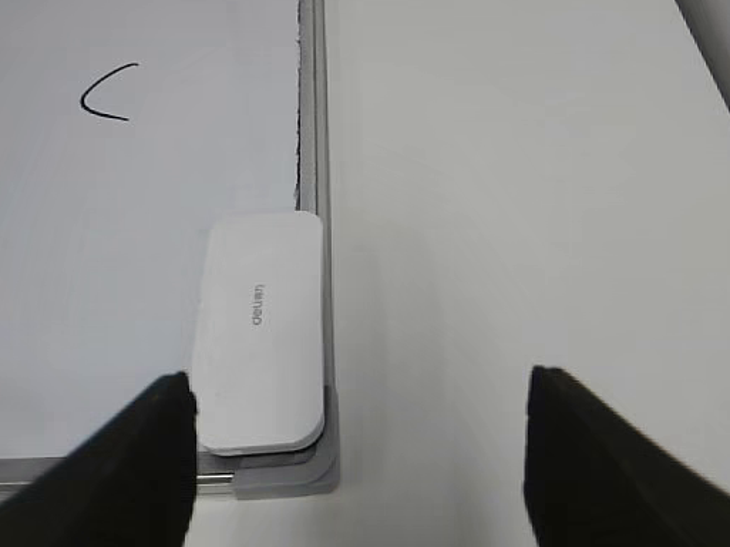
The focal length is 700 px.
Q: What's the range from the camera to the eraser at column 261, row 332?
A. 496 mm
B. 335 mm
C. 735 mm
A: B
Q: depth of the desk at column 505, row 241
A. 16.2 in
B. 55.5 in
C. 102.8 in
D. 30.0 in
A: A
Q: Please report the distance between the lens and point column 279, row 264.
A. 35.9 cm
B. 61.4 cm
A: A
